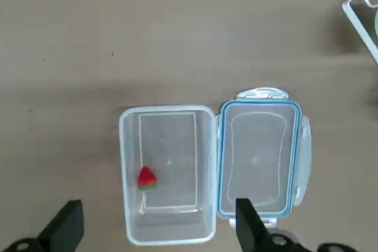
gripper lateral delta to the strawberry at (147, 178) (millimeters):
left: 37
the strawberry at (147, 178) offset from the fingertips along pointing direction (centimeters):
25
